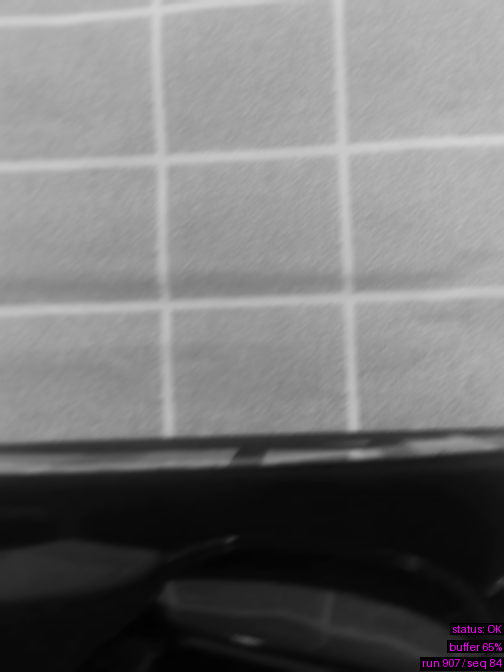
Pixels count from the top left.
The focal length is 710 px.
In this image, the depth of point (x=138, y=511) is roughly 7.4 inches.
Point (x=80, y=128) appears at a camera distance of 8.5 inches.
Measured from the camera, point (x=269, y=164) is 8.5 inches away.
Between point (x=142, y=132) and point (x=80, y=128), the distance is 0.7 inches.
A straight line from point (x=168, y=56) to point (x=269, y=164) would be 1.8 inches long.
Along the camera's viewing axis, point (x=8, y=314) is 8.4 inches out.
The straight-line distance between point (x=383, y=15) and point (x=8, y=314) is 5.7 inches.
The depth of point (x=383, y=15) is 8.7 inches.
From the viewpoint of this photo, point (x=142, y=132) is 8.5 inches away.
